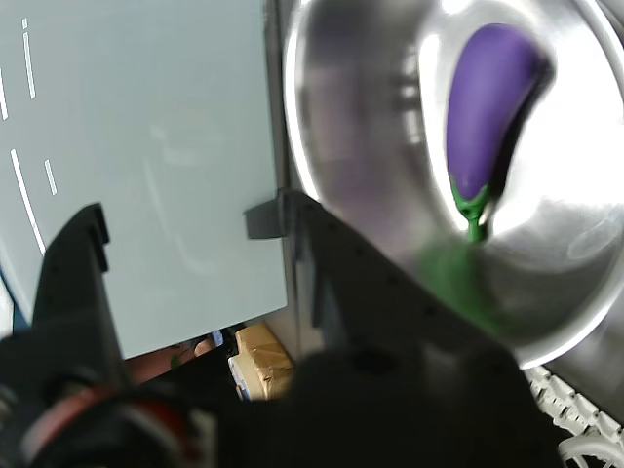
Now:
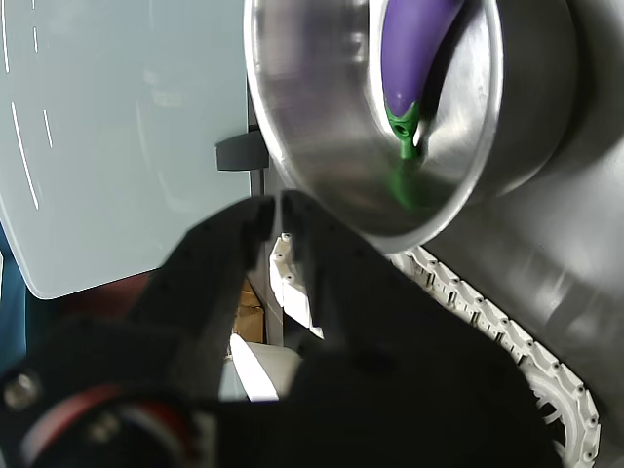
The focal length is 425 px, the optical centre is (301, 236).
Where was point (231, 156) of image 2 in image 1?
[261, 224]
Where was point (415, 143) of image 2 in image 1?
[481, 226]
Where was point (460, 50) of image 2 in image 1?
[534, 126]
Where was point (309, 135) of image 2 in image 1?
[372, 223]
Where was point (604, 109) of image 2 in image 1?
out of view
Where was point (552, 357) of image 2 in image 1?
[614, 424]
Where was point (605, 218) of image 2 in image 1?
out of view
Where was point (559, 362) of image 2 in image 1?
[620, 427]
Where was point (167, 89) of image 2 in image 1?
[189, 156]
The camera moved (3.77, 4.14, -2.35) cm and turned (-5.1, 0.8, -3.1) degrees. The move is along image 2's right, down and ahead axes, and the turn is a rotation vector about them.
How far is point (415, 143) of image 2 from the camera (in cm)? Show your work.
Match in image 1: (481, 226)
Lens distortion: too large to triangulate
Depth ≈ 28.7 cm
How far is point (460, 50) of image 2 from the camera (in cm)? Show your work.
Match in image 1: (534, 126)
Lens distortion: too large to triangulate
Depth ≈ 22.7 cm
